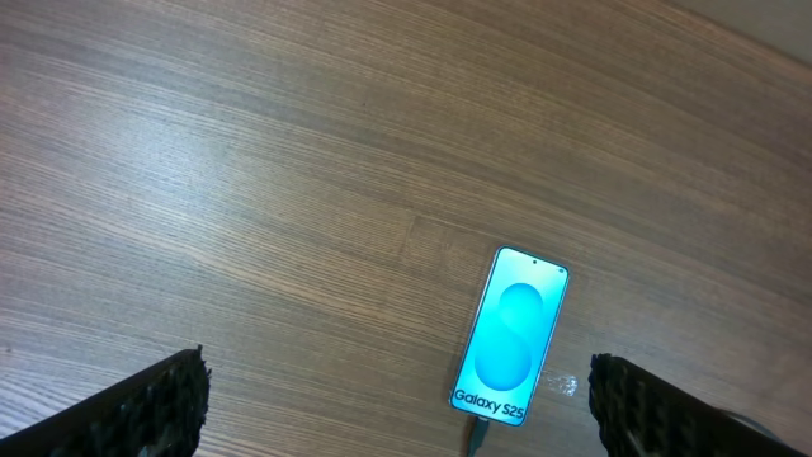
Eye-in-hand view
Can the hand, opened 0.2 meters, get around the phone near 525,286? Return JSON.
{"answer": true}
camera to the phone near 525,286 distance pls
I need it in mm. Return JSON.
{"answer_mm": 362}
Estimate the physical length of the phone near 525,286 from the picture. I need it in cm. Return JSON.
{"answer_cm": 14.5}
